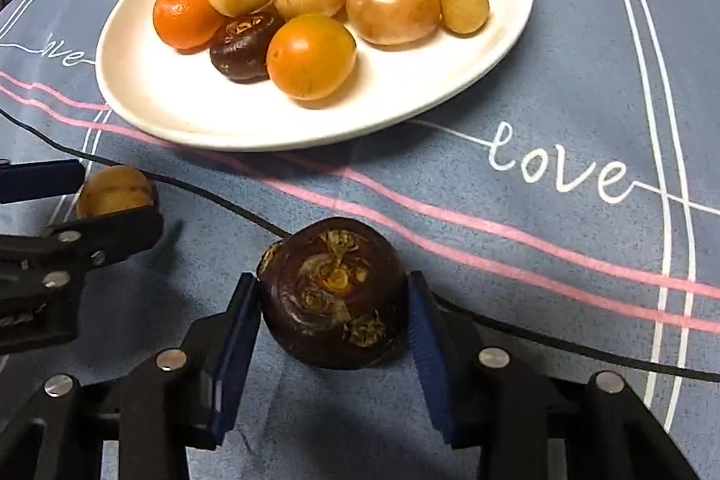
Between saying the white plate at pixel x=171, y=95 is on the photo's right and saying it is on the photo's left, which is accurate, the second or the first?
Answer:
The second
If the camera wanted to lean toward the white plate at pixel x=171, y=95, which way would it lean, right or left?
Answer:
Left
